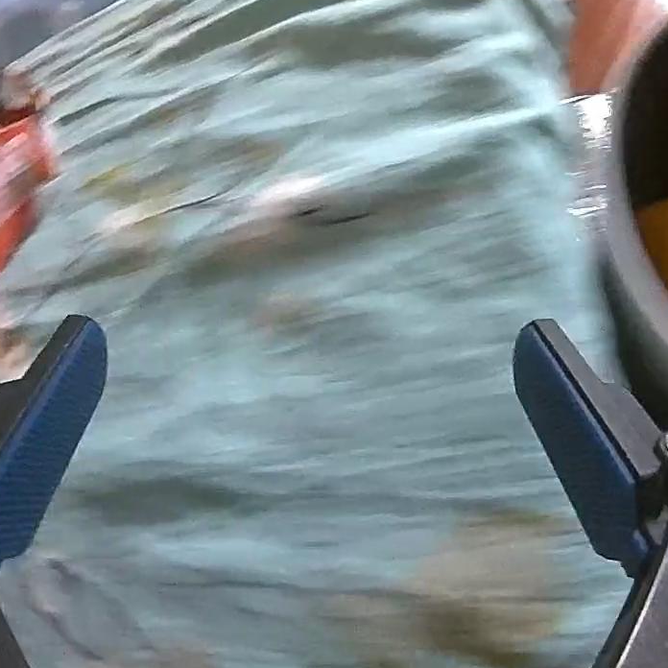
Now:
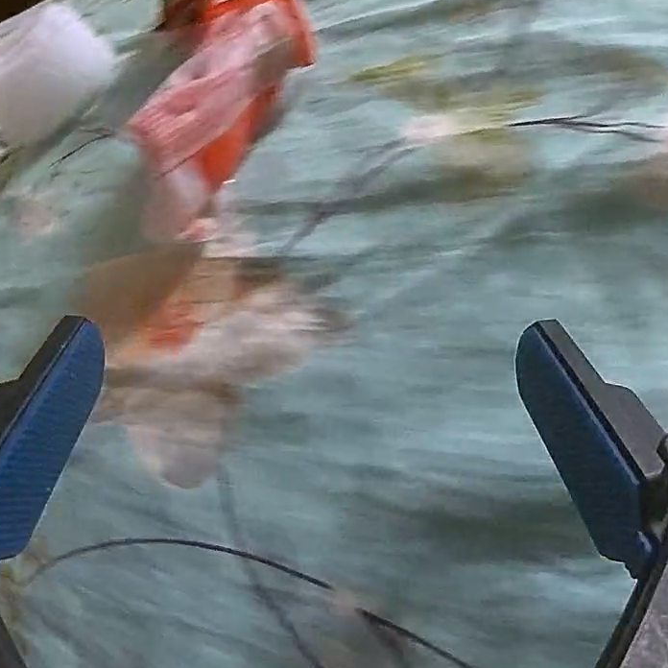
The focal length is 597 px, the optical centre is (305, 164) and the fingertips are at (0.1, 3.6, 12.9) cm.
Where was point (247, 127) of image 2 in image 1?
[10, 233]
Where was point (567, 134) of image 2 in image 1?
[197, 214]
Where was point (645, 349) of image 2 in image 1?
[220, 373]
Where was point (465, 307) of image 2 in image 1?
[116, 350]
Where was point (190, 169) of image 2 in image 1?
out of view
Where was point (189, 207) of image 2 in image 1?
out of view
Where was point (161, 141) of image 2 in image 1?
out of view
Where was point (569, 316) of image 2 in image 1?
[174, 352]
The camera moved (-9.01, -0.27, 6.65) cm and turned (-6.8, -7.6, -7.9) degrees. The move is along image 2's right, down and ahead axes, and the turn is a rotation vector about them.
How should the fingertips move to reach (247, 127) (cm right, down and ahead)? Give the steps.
Same point in image 1: (10, 233)
Lens distortion: too large to triangulate
Depth by eye ≈ 22.6 cm
Right of the camera = (x − centre x) × depth / focal length = (247 − 305) × 22.6 / 597 = -2.2 cm
Down from the camera = (y − centre y) × depth / focal length = (127 − 164) × 22.6 / 597 = -1.4 cm
Offset = (right, down, depth) − fingertips = (-2.2, -1.4, 22.6) − (0.1, 3.6, 12.9) = (-2.3, -5.0, 9.7) cm
Between the fingers? no
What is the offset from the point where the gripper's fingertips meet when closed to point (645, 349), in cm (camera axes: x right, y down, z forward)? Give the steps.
Same point in image 1: (220, 373)
Lens distortion: too large to triangulate
Depth by eye ≈ 11.9 cm
Right of the camera ≈ 8.0 cm
Down from the camera ≈ 4.4 cm
Offset = (right, down, depth) − fingertips = (8.0, 4.4, 11.9) − (0.1, 3.6, 12.9) = (7.9, 0.8, -1.0) cm
Between the fingers? no
